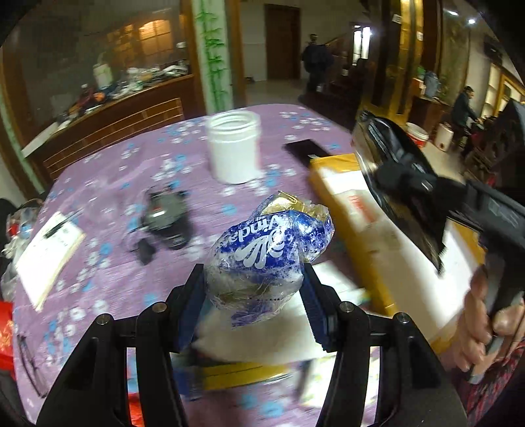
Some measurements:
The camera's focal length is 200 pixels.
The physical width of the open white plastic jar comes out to 8.3 centimetres.
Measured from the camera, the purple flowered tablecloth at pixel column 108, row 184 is 36.8 centimetres away.
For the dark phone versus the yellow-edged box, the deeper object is the dark phone.
